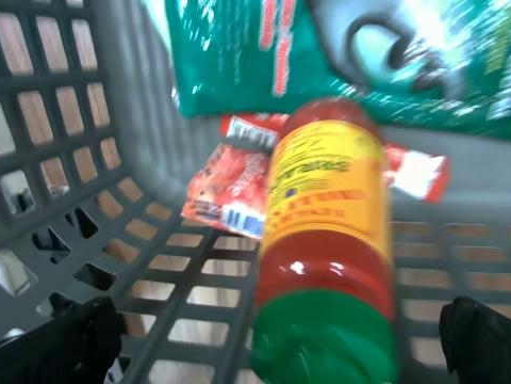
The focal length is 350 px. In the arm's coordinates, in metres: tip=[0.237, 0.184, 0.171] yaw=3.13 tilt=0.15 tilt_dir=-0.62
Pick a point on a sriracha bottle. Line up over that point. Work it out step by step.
Sriracha bottle: at (324, 335)
Where the gripper would land: (292, 267)
Offset right in the picture ≈ 0.012 m
Offset up in the picture ≈ -0.009 m
Picture right, in the arm's axes = (cos(yaw), sin(yaw)) = (cos(3.13), sin(3.13)) = (-1.000, 0.012)
Picture up, in the arm's axes = (-sin(yaw), cos(yaw)) = (-0.012, -1.000)
Move = offset right × picture right + offset up × picture up = 0.012 × (-1.000, 0.012) + (-0.009) × (-0.012, -1.000) = (-0.012, 0.009) m
Goal = tip + move = (0.237, 0.184) + (-0.012, 0.009) = (0.225, 0.193) m
Length of the move = √((-0.012)² + 0.009²) = 0.015 m
Already lined up (within 0.02 m)? 0.015 < 0.02, so yes
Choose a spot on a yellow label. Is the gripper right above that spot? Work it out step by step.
Yellow label: at (326, 181)
Where the gripper would land: (292, 267)
Offset right in the picture ≈ 0.010 m
Offset up in the picture ≈ 0.018 m
Picture right, in the arm's axes = (cos(yaw), sin(yaw)) = (cos(3.13), sin(3.13)) = (-1.000, 0.012)
Picture up, in the arm's axes = (-sin(yaw), cos(yaw)) = (-0.012, -1.000)
Move = offset right × picture right + offset up × picture up = 0.010 × (-1.000, 0.012) + 0.018 × (-0.012, -1.000) = (-0.010, -0.018) m
Goal = tip + move = (0.237, 0.184) + (-0.010, -0.018) = (0.227, 0.166) m
Length of the move = √((-0.010)² + (-0.018)²) = 0.021 m
Lined up (within 0.02 m)? 0.021 ≥ 0.02, so no
